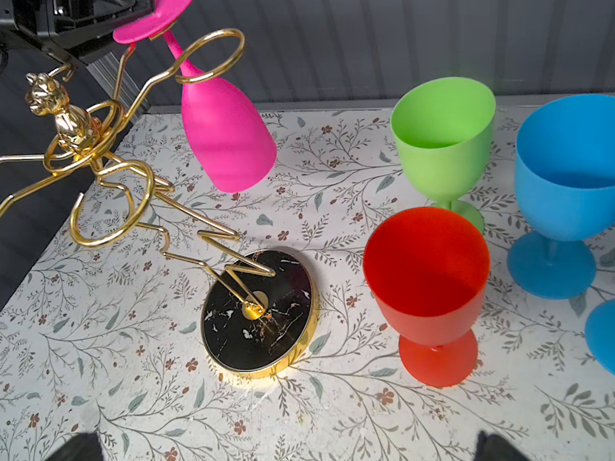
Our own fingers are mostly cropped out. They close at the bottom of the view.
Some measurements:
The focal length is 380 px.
Measured at the fingertips, my distance to the red goblet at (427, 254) is 25 cm.
The blue cup at (590, 142) lies ahead of the gripper tips, along the gripper axis, by 23 cm.
To face the blue cup at (590, 142) head-on, the hand should translate 24 cm right and 2 cm up.
